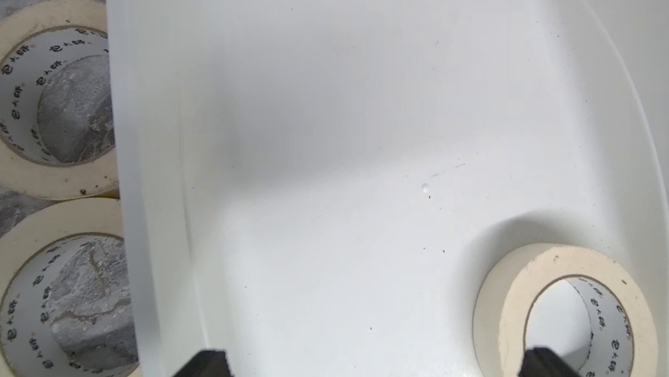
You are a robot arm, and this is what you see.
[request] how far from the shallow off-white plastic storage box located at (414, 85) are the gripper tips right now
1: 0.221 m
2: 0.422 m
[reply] 1: 0.221 m
